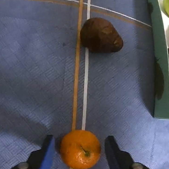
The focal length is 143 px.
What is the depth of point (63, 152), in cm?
11.6
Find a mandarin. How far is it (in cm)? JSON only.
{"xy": [80, 149], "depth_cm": 11.2}
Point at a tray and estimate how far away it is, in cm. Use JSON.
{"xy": [161, 74], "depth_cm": 14.5}
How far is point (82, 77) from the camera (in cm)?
13.8
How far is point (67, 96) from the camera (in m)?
0.134
